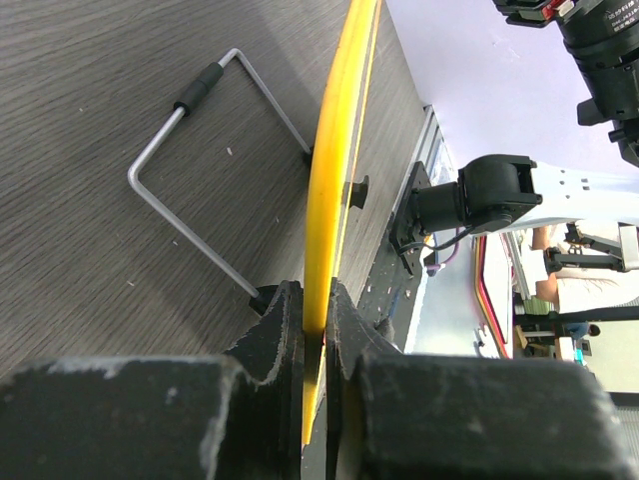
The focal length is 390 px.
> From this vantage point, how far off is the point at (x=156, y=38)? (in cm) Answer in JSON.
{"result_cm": 22.7}
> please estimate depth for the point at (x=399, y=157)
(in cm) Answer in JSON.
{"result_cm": 55.9}
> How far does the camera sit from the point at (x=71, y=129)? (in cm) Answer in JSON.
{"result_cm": 17.8}
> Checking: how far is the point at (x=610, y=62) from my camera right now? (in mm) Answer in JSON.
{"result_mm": 280}
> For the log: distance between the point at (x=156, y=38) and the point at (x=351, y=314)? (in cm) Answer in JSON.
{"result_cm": 21.1}
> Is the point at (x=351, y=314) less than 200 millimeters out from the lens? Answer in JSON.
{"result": true}
